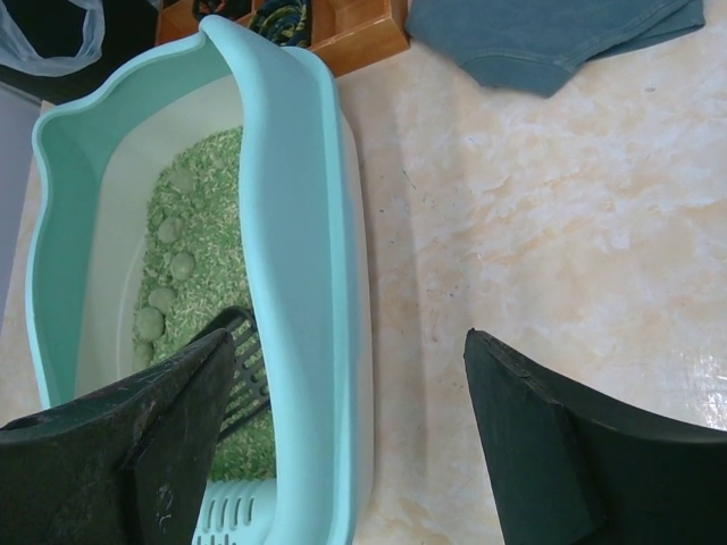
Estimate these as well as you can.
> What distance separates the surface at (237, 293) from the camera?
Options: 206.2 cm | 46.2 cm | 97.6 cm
46.2 cm
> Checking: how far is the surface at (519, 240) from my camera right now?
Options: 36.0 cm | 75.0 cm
36.0 cm
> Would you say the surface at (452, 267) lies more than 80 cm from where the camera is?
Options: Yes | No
No
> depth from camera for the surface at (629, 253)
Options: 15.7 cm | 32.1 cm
32.1 cm
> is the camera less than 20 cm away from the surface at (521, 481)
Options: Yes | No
Yes
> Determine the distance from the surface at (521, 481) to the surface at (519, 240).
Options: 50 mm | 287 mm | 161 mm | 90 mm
287 mm
